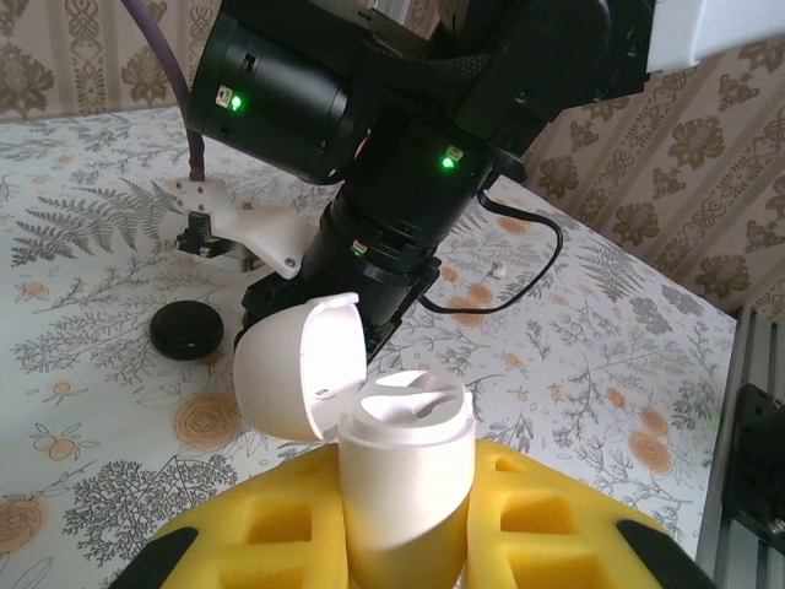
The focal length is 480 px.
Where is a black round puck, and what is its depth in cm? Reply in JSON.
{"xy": [187, 328], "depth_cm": 33.1}
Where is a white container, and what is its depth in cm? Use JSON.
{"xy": [405, 426], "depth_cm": 6.6}
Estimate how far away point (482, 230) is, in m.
0.608
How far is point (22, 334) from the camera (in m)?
0.311
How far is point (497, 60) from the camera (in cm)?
15.4
